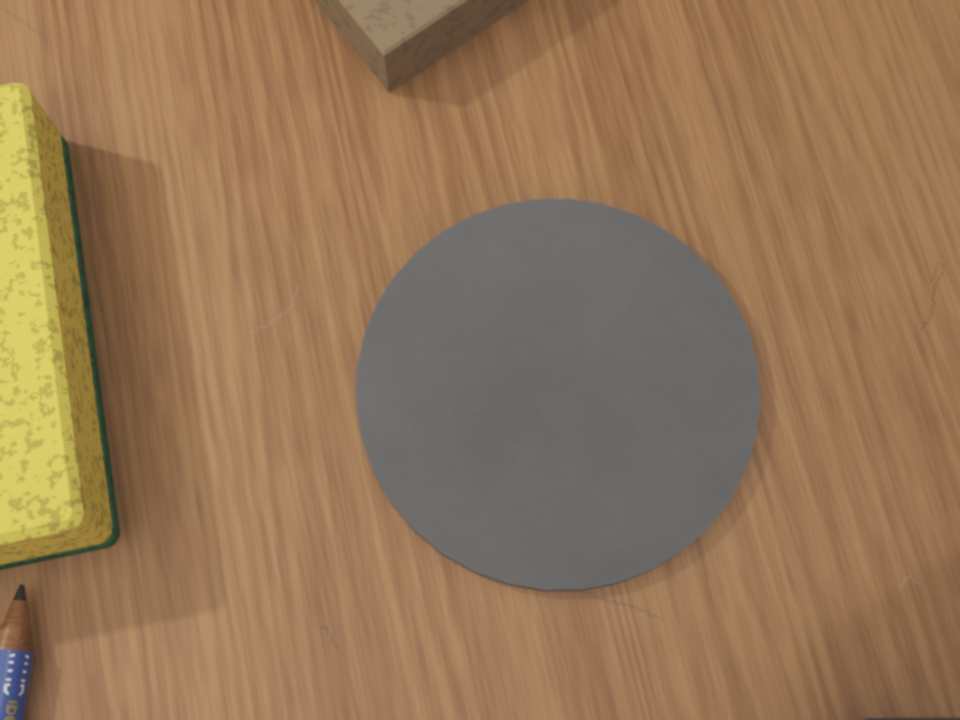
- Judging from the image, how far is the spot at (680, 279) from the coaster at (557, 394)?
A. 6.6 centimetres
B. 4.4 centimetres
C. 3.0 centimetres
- B. 4.4 centimetres
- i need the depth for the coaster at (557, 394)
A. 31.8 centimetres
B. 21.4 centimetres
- A. 31.8 centimetres
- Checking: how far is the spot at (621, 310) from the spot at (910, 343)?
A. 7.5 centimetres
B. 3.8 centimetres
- A. 7.5 centimetres
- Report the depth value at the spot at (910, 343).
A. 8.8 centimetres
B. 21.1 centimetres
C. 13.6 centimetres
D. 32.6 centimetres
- D. 32.6 centimetres
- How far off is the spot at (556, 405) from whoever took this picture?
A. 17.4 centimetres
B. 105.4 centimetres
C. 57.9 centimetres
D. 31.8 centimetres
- D. 31.8 centimetres
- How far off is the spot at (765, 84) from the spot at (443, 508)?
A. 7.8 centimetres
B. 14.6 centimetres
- B. 14.6 centimetres
